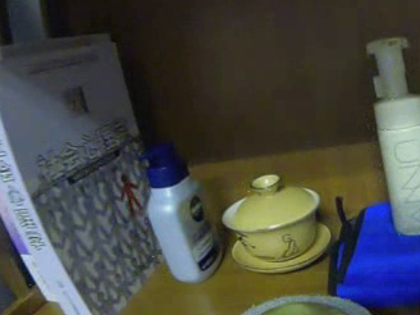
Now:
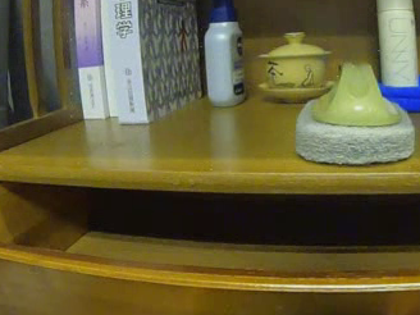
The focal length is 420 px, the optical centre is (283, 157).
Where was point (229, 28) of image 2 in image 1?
[176, 194]
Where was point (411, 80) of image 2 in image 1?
out of view
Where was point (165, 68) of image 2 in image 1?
[110, 255]
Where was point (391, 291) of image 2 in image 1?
out of view
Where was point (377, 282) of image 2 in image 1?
out of view
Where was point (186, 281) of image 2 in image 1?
out of view
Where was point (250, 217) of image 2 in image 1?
out of view
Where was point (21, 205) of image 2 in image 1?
out of view
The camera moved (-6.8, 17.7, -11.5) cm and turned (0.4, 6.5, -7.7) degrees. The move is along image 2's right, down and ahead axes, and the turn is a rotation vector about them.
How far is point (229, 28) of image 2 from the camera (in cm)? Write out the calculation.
In image 1: (176, 194)
Lens distortion: too large to triangulate
Depth by eye ≈ 42.1 cm
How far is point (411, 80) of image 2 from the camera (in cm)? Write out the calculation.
In image 1: out of view, so can't triangulate
Depth by eye ≈ 45.1 cm
